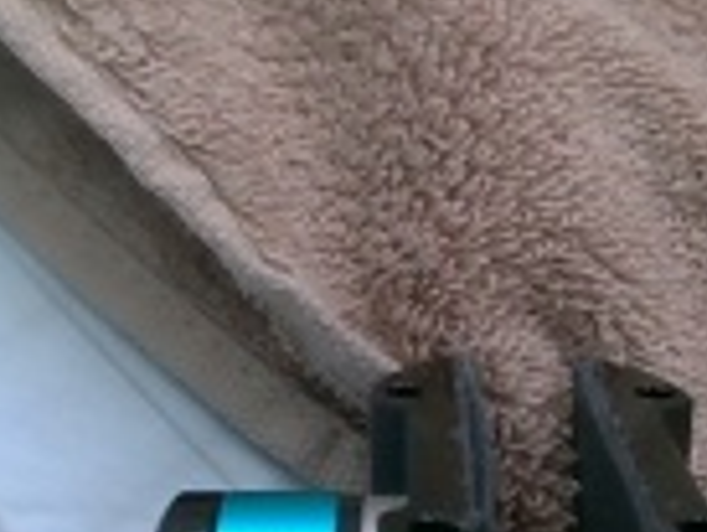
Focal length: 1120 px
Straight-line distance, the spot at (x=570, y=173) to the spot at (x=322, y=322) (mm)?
32
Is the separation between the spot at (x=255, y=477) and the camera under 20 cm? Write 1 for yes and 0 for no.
1
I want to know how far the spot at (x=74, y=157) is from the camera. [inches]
4.4
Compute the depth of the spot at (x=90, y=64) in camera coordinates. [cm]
10.7
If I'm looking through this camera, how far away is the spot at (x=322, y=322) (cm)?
10.0
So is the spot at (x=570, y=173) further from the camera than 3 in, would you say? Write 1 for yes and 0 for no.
1
